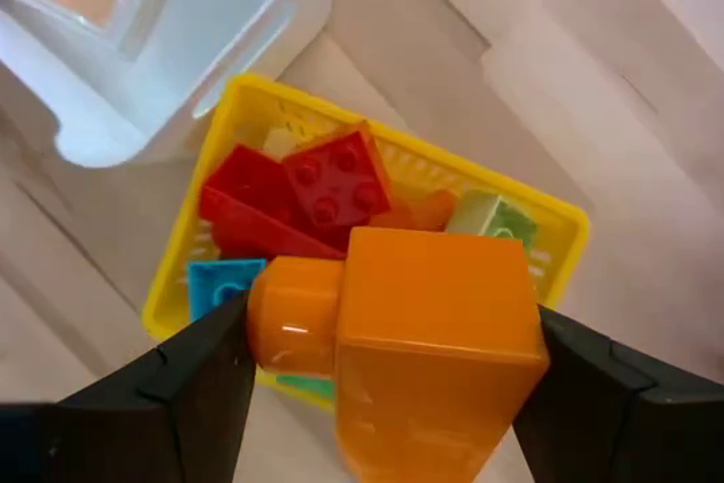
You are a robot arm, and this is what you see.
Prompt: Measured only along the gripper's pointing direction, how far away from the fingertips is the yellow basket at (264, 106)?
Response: 8.6 cm

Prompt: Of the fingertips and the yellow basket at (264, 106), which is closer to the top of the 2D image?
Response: the yellow basket at (264, 106)

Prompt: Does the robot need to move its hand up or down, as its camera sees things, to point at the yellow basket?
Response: up

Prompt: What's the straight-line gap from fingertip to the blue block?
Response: 8.6 cm

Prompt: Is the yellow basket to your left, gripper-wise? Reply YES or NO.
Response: YES

